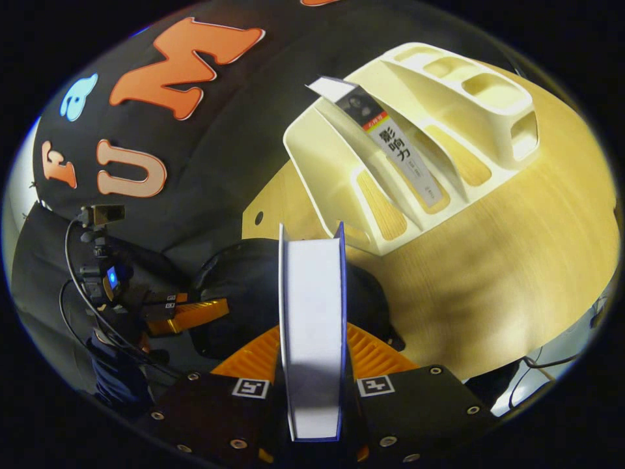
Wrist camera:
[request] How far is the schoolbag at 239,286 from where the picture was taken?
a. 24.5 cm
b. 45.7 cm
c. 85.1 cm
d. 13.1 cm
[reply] a
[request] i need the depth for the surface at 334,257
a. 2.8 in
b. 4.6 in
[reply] b
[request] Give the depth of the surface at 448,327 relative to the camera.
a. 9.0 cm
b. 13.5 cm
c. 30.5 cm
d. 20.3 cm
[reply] d
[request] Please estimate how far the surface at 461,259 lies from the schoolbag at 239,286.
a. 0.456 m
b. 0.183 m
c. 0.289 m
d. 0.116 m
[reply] c
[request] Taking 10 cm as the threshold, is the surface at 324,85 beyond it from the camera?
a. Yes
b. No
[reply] a
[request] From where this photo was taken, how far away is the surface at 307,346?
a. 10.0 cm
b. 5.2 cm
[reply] a
